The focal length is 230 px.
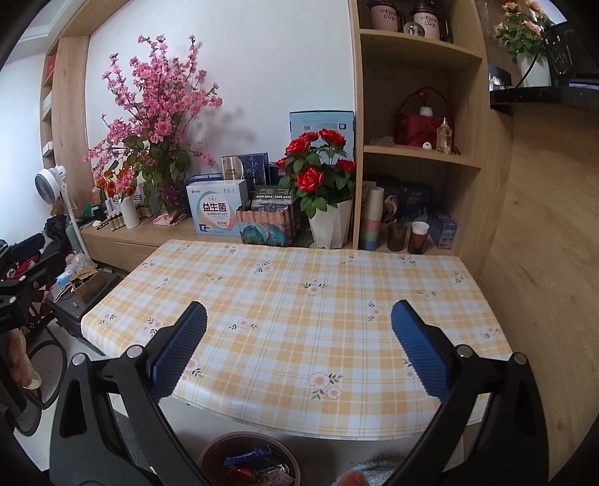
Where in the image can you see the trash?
(255, 464)

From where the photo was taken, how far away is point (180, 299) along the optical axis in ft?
1.907

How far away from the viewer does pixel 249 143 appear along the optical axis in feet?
3.471

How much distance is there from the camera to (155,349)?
2.75 inches

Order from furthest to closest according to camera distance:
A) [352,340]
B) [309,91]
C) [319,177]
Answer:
[309,91]
[319,177]
[352,340]

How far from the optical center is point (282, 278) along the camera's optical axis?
66.5 cm

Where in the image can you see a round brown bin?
[210, 449]

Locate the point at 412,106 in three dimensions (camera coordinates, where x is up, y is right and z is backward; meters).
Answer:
(0.535, 0.451, -0.733)

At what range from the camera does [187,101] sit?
28.42 inches

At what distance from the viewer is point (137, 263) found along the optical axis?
3.555 ft

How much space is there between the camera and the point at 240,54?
2.730 feet

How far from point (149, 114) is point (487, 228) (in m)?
1.442

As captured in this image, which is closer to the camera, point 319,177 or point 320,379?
point 320,379

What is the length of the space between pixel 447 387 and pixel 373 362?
1.339 feet

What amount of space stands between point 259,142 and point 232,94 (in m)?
0.302

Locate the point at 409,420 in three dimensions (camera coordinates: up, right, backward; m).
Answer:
(-0.318, 0.192, -0.275)

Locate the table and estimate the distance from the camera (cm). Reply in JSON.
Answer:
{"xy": [300, 284], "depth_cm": 63.9}

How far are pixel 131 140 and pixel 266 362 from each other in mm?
1159

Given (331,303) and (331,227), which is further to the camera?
(331,227)

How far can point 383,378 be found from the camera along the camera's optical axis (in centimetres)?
36.4
